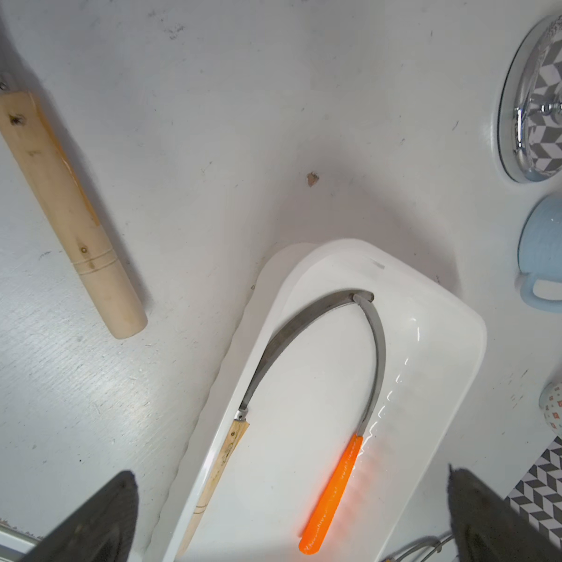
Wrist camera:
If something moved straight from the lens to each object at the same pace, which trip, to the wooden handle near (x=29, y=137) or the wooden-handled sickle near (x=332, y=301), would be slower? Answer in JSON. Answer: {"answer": "the wooden-handled sickle"}
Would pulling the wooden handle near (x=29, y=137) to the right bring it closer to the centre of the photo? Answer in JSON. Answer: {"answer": "yes"}
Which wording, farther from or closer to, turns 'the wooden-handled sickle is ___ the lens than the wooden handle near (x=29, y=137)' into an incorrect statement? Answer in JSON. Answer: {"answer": "closer to"}
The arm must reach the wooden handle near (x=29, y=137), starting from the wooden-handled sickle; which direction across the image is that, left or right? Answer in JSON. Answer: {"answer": "left"}
